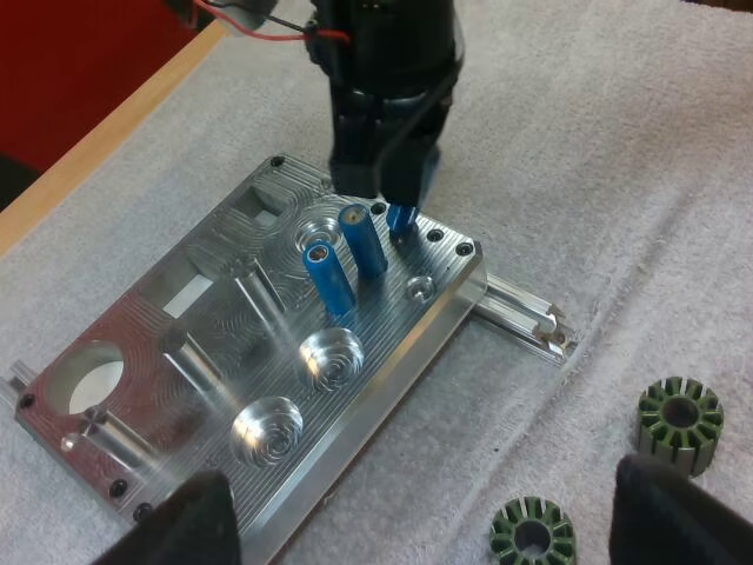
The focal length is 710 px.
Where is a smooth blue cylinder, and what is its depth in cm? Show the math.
Location: (357, 226)
Endpoints: (349, 246), (378, 235)
Size in pixels = √((378 − 349)² + (246 − 235)²) = 31 px
Actual size ≈ 1.8 cm
Distance = focal length × actual size / size in pixels = 710 × 1.8 / 31 = 41.2 cm
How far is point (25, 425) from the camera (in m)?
0.425
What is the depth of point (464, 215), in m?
0.518
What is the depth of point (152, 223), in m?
0.587
